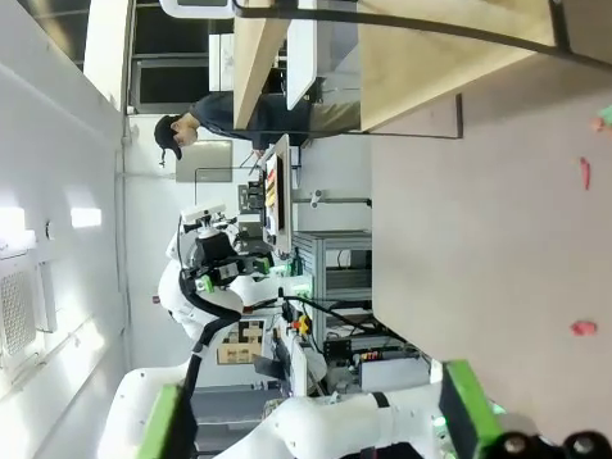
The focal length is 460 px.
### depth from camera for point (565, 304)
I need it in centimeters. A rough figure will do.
around 45 centimeters

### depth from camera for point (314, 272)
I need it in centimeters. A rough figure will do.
around 236 centimeters

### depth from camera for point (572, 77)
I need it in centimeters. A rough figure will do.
around 43 centimeters

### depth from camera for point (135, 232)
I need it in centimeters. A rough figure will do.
around 564 centimeters

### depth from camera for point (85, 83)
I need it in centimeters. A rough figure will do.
around 381 centimeters

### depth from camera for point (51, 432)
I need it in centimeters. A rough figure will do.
around 304 centimeters

